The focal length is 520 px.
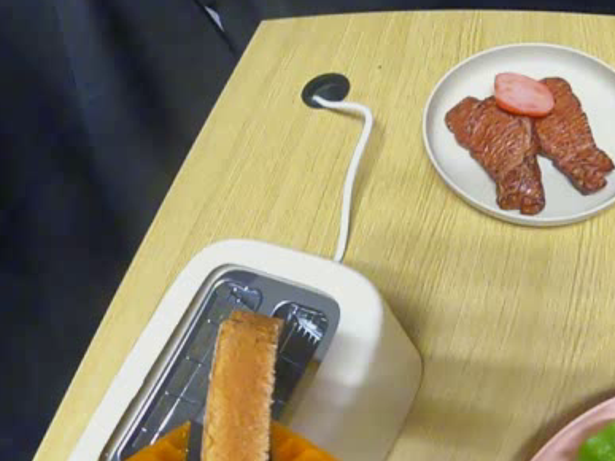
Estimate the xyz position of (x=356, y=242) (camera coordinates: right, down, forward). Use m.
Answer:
(0.044, 0.012, 0.463)

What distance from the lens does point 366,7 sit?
2.756 ft

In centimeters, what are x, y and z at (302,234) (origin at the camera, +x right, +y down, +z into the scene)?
(-0.4, 0.4, 49.2)

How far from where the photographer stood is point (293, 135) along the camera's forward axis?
568 millimetres

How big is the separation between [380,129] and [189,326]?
33.6 cm

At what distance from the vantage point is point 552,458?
28.4cm

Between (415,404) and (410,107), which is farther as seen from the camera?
(410,107)

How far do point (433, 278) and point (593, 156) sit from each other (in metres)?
0.182

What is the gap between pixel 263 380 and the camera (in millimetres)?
132

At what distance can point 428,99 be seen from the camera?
0.475 metres

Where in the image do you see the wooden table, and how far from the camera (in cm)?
[596,291], 35.5 cm

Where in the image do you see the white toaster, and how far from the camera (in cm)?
(366, 348), 23.4 cm

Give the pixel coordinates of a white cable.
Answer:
(355, 166)

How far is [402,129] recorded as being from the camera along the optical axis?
513mm

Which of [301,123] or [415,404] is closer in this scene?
[415,404]

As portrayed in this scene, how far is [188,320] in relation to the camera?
282 mm

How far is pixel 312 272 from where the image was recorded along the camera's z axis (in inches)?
10.45

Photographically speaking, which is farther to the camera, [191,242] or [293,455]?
[191,242]

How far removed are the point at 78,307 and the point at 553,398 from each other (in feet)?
2.753

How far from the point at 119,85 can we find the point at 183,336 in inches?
30.52
